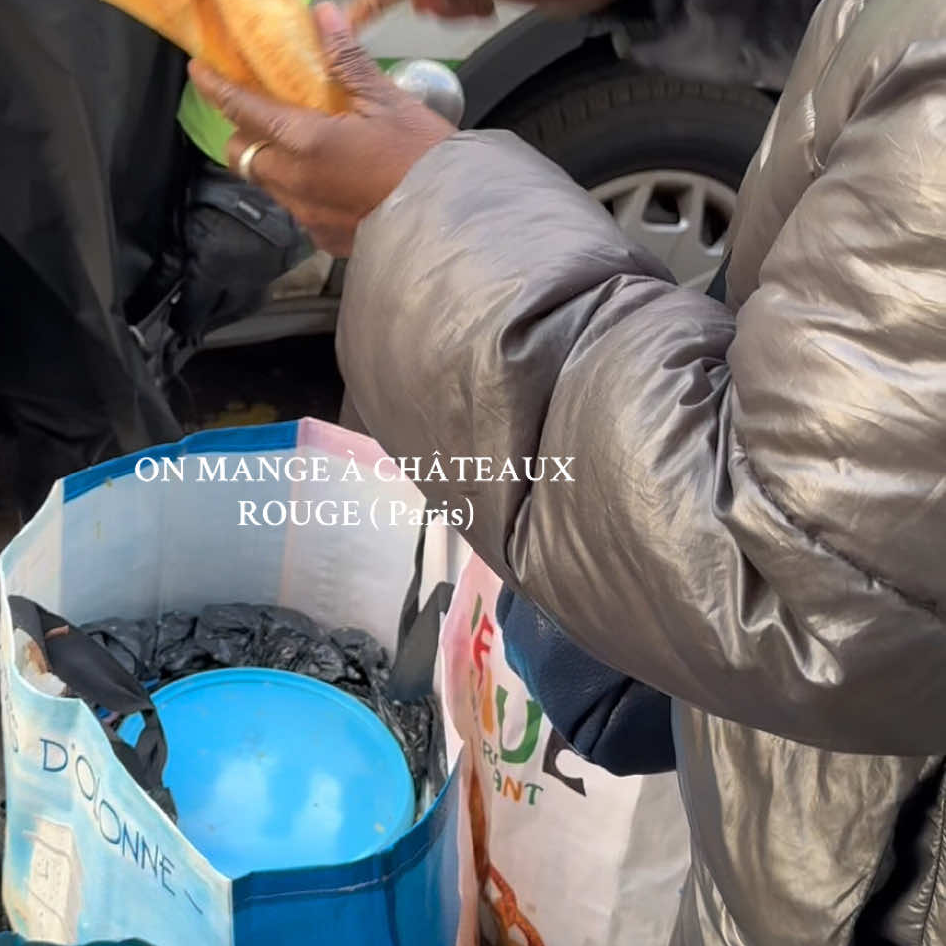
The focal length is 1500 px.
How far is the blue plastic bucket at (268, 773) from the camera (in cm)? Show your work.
Edge pixels: (162, 773), (411, 773)
True size ≈ 27.9 cm
Apparent size = 411 − 162 = 249 px
Depth = focal length × true size / apparent size = 1500 × 27.9 / 249 = 168.1 cm
